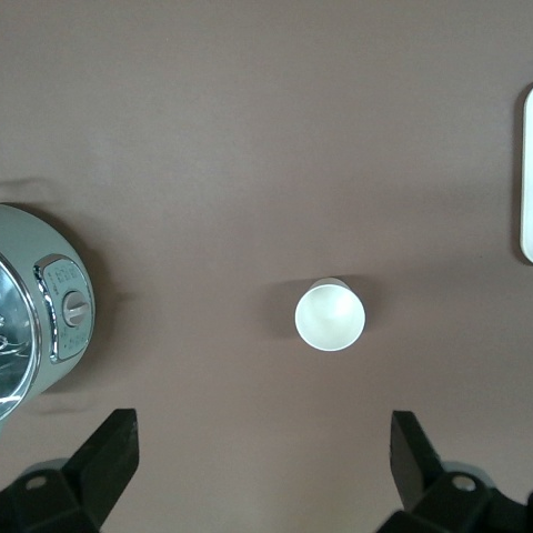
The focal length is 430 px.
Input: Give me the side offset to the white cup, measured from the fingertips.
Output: 2.2 in to the right
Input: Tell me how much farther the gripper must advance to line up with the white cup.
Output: 13.3 in
